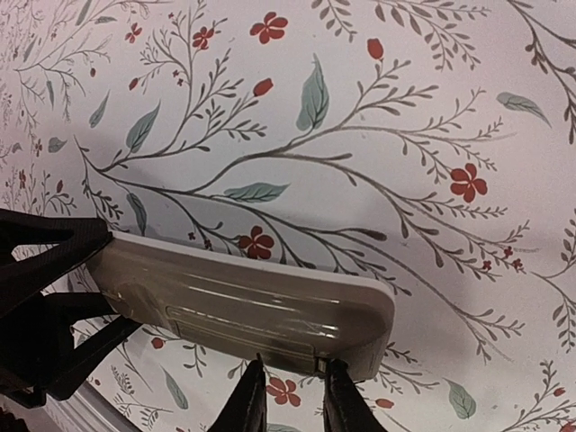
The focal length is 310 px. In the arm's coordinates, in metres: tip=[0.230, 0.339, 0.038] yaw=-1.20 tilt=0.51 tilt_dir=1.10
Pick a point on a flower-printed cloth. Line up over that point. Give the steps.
Flower-printed cloth: at (384, 139)
Where the gripper would land: (294, 369)
Error right in the image ~ 0.026 m
Error up in the image ~ 0.079 m
Image right, in the arm's axes = (cos(yaw), sin(yaw)) = (cos(-1.20), sin(-1.20)) = (0.362, -0.932)
Image up, in the arm's axes = (-sin(yaw), cos(yaw)) = (0.932, 0.362)
Move = error right * image right + error up * image up = 0.026 * (0.362, -0.932) + 0.079 * (0.932, 0.362) = (0.083, 0.004) m
Goal = tip + move = (0.230, 0.339) + (0.083, 0.004) = (0.313, 0.343) m
Distance to move = sqrt(0.083**2 + 0.004**2) = 0.083 m
Lined up already (within 0.02 m)? 0.083 >= 0.02, so no
